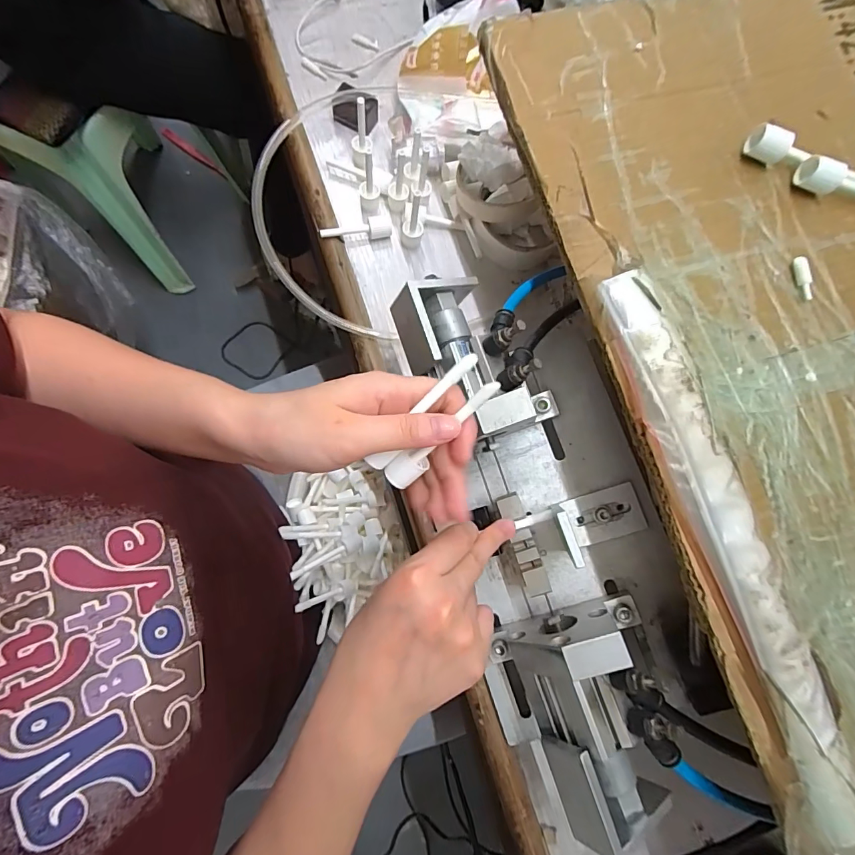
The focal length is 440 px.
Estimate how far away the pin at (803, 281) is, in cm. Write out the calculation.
Edges: (798, 256), (808, 301)
Physical span ≈ 2.9 cm
Apparent span = sqrt((808 - 798)^2 + (301 - 256)^2) = 46 px
Distance = focal length * physical span / apparent span = 440 * 2.9 / 46 = 27.7 cm
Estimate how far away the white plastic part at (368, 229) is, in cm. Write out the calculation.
Edges: (320, 237), (392, 225)
Physical span ≈ 6.7 cm
Apparent span = sqrt((392 - 320)^2 + (237 - 225)^2) = 73 px
Distance = focal length * physical span / apparent span = 440 * 6.7 / 73 = 40.4 cm
